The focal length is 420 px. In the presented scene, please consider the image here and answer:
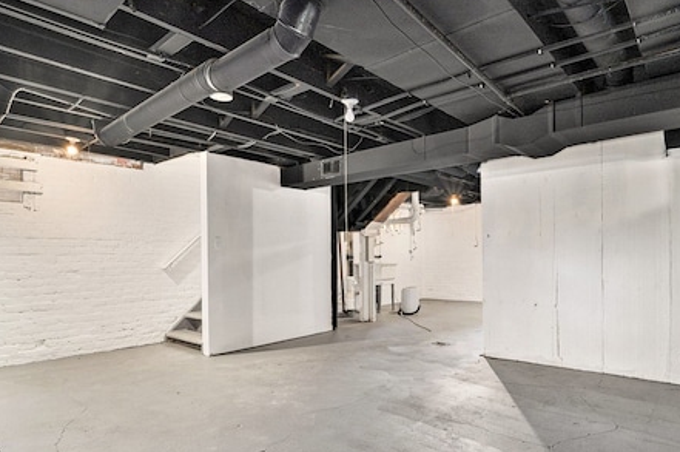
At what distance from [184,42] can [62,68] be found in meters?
0.99

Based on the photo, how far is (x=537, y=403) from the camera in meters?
3.04

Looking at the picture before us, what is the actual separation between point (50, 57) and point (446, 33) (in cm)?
234

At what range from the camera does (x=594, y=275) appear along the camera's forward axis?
394 centimetres

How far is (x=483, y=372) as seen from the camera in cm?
387

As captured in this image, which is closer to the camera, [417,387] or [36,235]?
[417,387]

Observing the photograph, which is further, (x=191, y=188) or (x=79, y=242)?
(x=191, y=188)

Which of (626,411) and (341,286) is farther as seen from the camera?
(341,286)

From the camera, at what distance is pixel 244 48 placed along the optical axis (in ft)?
7.80

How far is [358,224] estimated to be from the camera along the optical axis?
8.14 meters

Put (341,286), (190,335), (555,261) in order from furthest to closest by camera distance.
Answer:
(341,286), (190,335), (555,261)

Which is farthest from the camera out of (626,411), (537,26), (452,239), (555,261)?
(452,239)

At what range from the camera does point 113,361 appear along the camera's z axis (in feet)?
14.4

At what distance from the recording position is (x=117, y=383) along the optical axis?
142 inches

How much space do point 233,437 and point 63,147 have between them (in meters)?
3.98

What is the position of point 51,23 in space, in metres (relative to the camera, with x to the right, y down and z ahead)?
(-1.54, -1.07, 2.34)

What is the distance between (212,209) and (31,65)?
214cm

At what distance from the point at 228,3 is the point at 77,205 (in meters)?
3.51

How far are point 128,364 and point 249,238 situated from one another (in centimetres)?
187

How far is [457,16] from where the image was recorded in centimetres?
222

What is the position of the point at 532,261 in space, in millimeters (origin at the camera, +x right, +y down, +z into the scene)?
(1964, 373, 4304)

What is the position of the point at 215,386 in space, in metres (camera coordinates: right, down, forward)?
(-1.06, 1.36, 3.49)

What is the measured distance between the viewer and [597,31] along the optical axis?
2.35m
